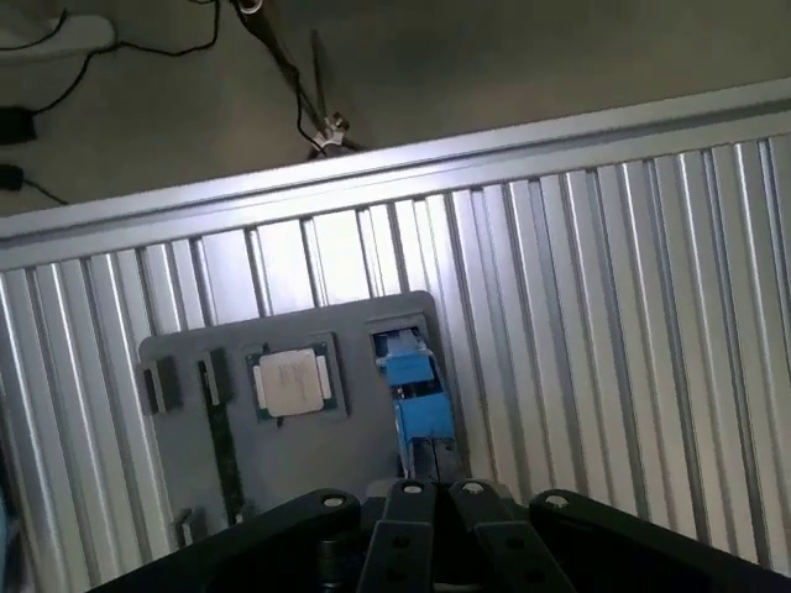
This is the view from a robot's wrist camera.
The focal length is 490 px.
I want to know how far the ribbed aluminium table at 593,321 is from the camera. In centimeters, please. ~33.6 centimeters.
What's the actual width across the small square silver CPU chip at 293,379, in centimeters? ~4.1 centimeters.
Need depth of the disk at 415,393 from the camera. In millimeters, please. ~182 millimeters.
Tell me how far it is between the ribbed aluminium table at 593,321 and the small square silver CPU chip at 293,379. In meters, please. ~0.208 meters.
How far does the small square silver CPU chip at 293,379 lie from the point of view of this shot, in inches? ~12.5 inches.
